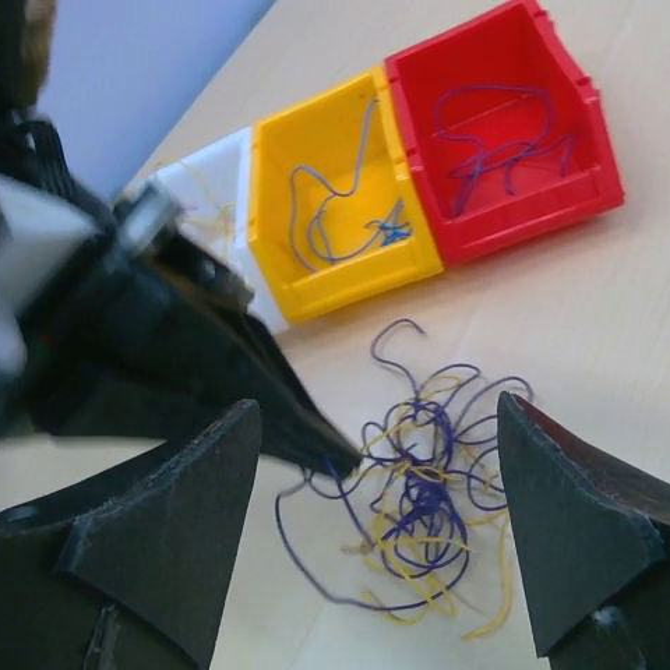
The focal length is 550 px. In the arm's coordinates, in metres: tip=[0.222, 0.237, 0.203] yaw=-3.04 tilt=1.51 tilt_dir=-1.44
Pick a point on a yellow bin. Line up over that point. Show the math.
Yellow bin: at (345, 196)
Spot straight below the gripper: (527, 564)
Gap right in the picture ≈ -0.106 m
Gap up in the picture ≈ 0.305 m
Picture right, in the arm's axes = (cos(yaw), sin(yaw)) = (cos(-3.04), sin(-3.04)) = (-0.995, -0.101)
Picture up, in the arm's axes = (-sin(yaw), cos(yaw)) = (0.101, -0.995)
Move = gap right · picture right + gap up · picture up = -0.106 · (-0.995, -0.101) + 0.305 · (0.101, -0.995) = (0.136, -0.293) m
Target = tip + move = (0.222, 0.237) + (0.136, -0.293) = (0.358, -0.056) m
Distance to move = √(0.136² + (-0.293)²) = 0.323 m
Lined up already (within 0.02 m)? 0.323 ≥ 0.02, so no
